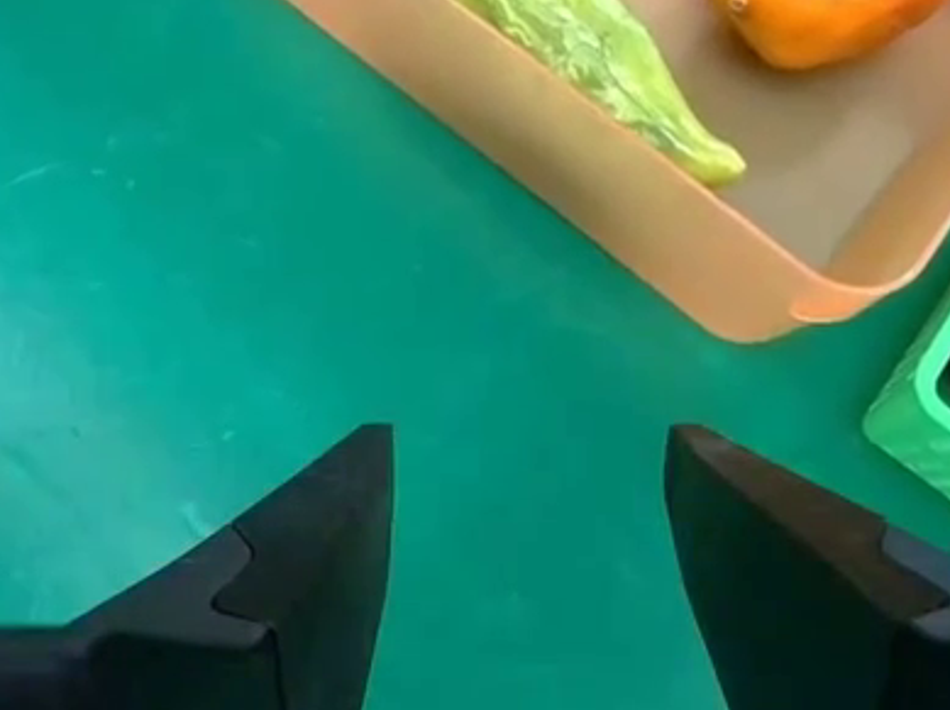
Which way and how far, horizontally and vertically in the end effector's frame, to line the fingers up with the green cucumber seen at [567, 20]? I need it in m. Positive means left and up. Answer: [-0.015, 0.059]
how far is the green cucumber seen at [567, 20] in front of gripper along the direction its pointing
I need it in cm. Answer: 13.7
